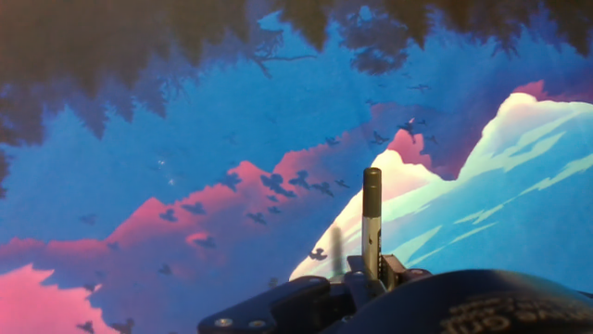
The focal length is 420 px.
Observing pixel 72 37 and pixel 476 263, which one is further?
pixel 476 263

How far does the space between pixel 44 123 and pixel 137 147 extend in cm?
6.8

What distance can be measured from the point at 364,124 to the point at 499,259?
17.2cm

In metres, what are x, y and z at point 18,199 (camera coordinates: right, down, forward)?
(-0.205, 0.022, 0.303)

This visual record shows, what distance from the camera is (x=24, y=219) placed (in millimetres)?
302

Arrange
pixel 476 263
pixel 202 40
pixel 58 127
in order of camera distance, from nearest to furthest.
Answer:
pixel 58 127, pixel 202 40, pixel 476 263

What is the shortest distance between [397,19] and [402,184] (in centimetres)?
15.5

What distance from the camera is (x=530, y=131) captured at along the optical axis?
40.6cm

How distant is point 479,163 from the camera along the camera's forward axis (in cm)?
38.8

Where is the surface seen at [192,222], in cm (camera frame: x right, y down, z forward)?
(-8.6, 4.2, 32.7)

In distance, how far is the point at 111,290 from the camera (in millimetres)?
307

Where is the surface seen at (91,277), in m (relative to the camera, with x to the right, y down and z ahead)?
(-0.153, 0.079, 0.305)

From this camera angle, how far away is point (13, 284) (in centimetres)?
29.4

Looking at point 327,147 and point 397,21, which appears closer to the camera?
point 327,147

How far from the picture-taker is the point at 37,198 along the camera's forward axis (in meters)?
0.306

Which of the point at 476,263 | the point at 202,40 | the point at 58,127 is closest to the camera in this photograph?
the point at 58,127

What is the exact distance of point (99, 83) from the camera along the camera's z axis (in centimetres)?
32.8

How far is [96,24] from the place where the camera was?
0.334 m

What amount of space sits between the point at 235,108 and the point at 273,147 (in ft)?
0.148

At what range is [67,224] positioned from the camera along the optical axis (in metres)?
0.307

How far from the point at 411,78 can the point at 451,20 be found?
2.94 inches

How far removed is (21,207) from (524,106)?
440mm

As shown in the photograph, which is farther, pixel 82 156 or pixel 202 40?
pixel 202 40
